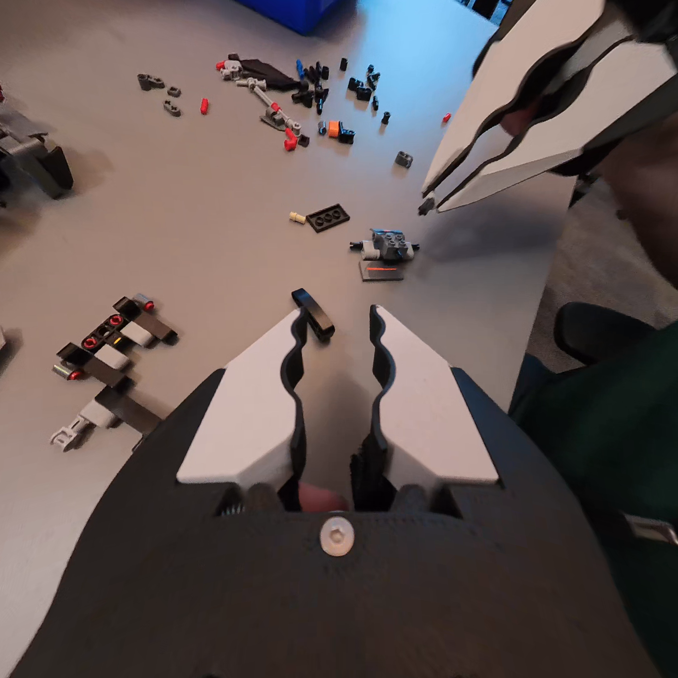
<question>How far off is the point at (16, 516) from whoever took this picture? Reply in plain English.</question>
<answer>Its depth is about 0.124 metres.</answer>
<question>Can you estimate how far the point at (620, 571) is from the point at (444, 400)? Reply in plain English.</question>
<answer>0.147 metres</answer>
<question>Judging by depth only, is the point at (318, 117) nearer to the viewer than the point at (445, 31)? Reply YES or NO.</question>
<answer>YES</answer>
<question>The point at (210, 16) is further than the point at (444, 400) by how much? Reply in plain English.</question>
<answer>I'd say 0.209 metres.</answer>
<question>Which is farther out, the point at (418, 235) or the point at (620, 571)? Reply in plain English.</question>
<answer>The point at (418, 235) is further away.</answer>
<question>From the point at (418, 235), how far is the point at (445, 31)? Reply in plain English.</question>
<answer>Best guess: 0.378 metres.</answer>
